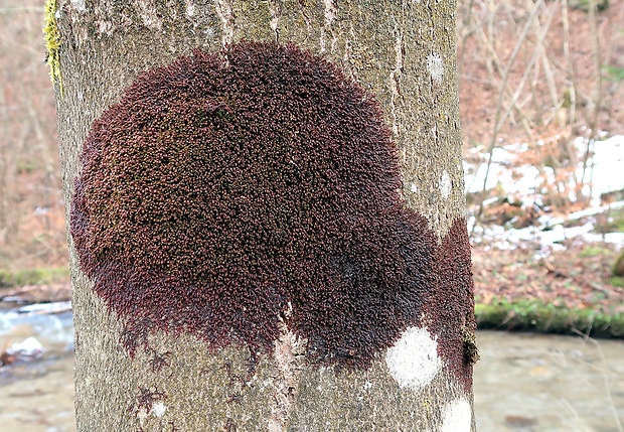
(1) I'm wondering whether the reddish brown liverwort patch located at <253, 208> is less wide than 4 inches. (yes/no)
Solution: no
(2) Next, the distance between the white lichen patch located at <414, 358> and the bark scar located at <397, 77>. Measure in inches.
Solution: around 6 inches
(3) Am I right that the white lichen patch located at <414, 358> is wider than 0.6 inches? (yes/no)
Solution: yes
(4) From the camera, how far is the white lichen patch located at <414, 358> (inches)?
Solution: around 20 inches
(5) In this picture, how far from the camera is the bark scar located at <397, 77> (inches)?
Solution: around 20 inches
